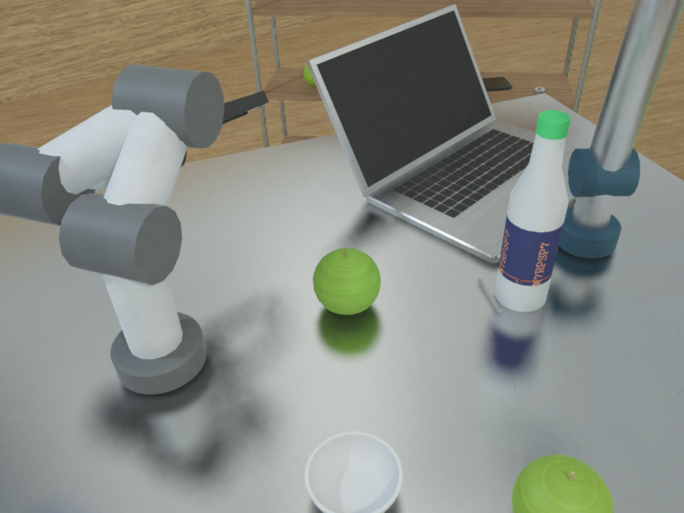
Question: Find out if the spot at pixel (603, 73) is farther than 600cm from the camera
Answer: No

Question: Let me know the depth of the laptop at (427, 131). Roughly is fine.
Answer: 97cm

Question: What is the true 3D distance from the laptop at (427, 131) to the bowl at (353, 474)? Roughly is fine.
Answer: 60cm

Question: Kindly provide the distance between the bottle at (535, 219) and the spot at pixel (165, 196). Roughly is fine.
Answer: 37cm

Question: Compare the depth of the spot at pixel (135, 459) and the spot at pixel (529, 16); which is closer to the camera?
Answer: The spot at pixel (135, 459)

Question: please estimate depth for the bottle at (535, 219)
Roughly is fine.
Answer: 63cm

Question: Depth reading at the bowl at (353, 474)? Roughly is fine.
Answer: 54cm

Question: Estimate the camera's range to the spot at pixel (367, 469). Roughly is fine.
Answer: 55cm

